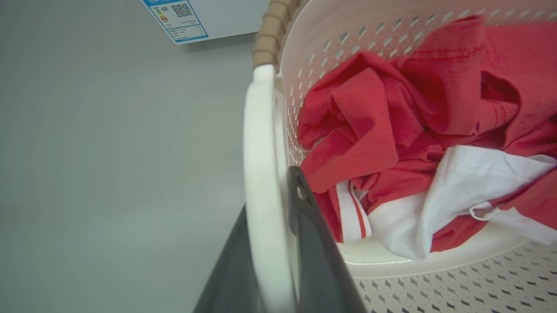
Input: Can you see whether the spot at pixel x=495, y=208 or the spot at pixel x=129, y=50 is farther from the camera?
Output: spot at pixel x=129, y=50
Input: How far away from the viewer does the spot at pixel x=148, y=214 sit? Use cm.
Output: 39.8
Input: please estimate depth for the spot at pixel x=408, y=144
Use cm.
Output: 15.0
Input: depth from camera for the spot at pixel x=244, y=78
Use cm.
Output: 42.8
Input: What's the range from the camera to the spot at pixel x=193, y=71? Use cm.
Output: 43.2
